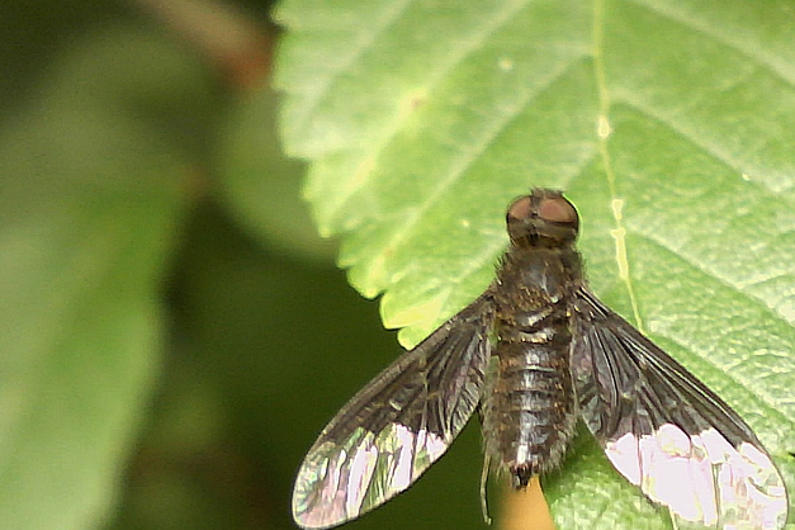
Query: The dark fly on leaf located at (544, 398) — depth?
a. 2.1 inches b. 1.4 inches
Result: a
